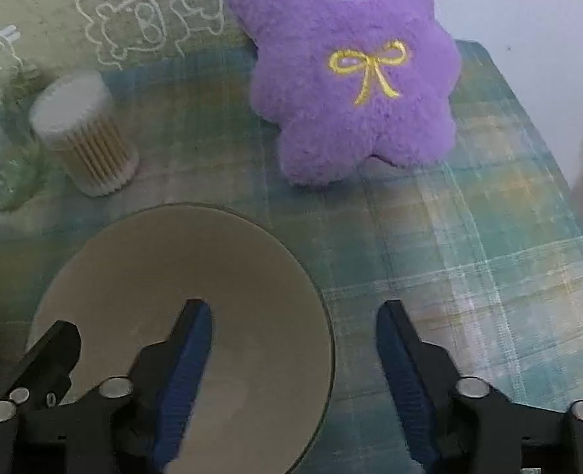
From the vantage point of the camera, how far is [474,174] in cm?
24.5

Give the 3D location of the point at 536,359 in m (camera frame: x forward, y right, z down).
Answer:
(0.182, 0.132, 0.069)

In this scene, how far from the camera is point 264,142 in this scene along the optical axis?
0.276m

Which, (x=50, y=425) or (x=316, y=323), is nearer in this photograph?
(x=50, y=425)

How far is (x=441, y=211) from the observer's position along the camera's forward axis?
0.234 metres

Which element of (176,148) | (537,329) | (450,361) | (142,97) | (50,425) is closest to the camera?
(50,425)

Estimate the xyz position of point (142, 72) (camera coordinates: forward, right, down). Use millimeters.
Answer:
(332, -138, -149)

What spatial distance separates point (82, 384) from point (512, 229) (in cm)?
24.7

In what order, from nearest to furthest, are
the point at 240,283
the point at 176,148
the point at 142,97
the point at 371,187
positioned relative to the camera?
the point at 240,283 → the point at 371,187 → the point at 176,148 → the point at 142,97

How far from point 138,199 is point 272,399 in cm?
18.2

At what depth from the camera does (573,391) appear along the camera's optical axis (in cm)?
16.9

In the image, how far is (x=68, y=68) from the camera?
0.314m

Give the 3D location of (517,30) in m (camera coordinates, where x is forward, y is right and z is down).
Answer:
(0.322, 0.231, -0.205)

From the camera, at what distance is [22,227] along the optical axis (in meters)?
0.263

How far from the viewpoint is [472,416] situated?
0.230ft

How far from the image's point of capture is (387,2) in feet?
0.608

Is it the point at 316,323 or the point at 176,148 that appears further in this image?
the point at 176,148

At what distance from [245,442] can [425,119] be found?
0.626 feet

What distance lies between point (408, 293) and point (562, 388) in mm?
106

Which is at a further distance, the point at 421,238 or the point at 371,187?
the point at 371,187

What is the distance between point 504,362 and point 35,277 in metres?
0.297

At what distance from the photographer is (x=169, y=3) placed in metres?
0.279

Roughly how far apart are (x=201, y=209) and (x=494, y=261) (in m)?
0.165
